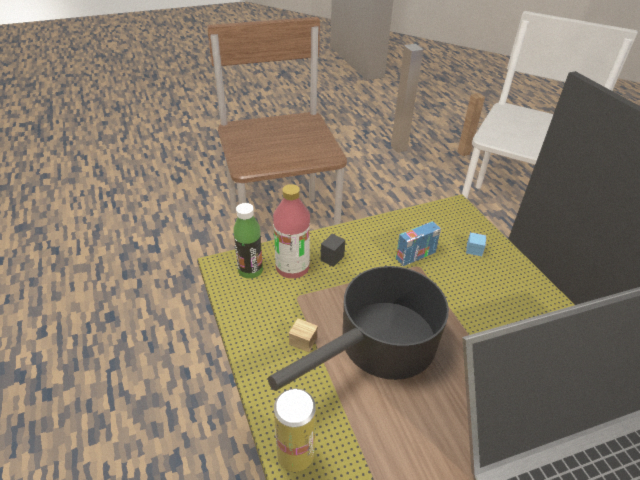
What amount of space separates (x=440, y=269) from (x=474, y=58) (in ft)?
10.842

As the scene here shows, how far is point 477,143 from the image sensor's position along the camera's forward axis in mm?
2003

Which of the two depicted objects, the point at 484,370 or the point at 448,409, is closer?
the point at 484,370

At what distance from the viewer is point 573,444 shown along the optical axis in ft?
2.397

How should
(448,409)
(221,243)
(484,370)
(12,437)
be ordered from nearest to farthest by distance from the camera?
(484,370) → (448,409) → (12,437) → (221,243)

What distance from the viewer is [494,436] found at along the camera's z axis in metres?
0.689

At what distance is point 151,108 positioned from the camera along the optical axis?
10.210 feet

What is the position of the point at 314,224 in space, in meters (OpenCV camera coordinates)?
(-0.025, -0.071, 2.313)

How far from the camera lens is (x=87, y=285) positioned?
6.551 feet

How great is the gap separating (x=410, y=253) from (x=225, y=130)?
1.256m

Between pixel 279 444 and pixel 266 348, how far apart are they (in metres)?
0.214

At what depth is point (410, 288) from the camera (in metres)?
0.897

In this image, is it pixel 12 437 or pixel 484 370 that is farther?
pixel 12 437

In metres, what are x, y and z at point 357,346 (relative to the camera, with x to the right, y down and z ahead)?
(0.060, 0.170, 0.802)

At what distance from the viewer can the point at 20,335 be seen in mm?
1808

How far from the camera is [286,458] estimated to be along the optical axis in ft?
2.221

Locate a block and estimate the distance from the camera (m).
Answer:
(332, 250), 0.983 m

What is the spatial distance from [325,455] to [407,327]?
0.274m
